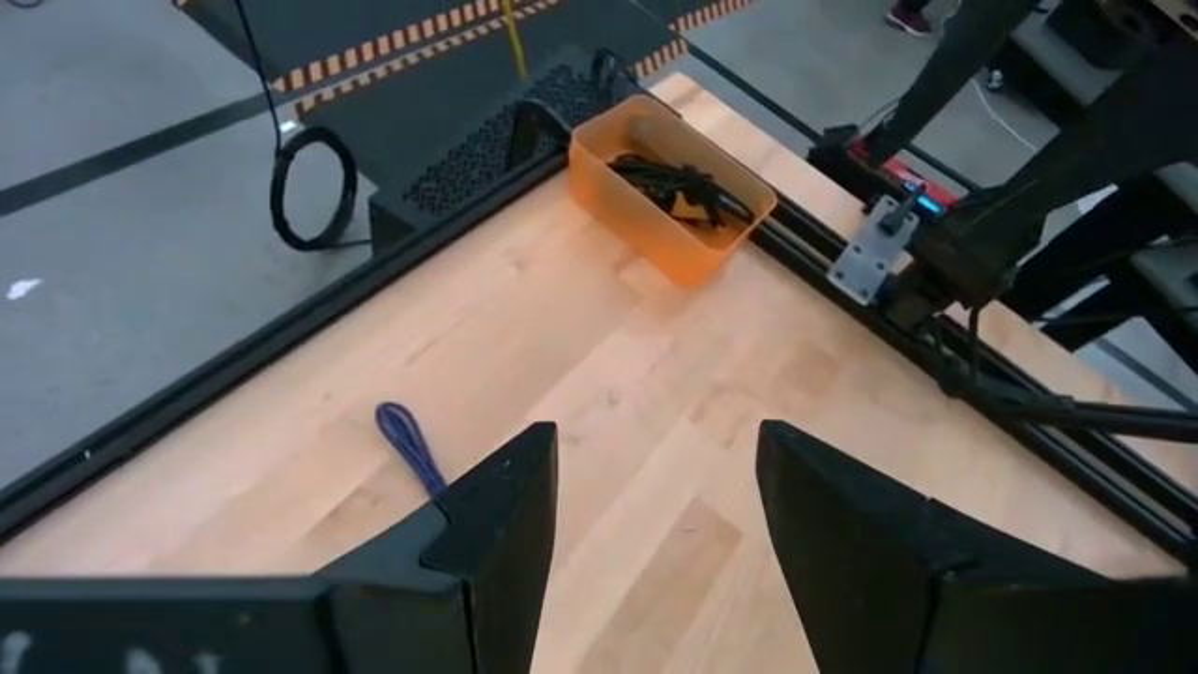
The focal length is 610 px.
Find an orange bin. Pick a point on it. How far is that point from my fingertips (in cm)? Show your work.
Where the fingertips would meet: pixel (660, 448), depth ≈ 11.0 cm
Orange bin: pixel (639, 128), depth ≈ 63.0 cm
Ahead = object depth − fingertip depth = 63.0 − 11.0 = 52.0 cm
Right of the fingertips ≈ 2.7 cm
Down from the fingertips ≈ -24.2 cm
Straight-line distance = √(ahead² + right² + down²) = √(52.0² + 2.7² + (-24.2)²) = 57.4 cm
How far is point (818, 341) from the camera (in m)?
0.60
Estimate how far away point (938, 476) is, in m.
0.55
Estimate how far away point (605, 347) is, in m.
0.53
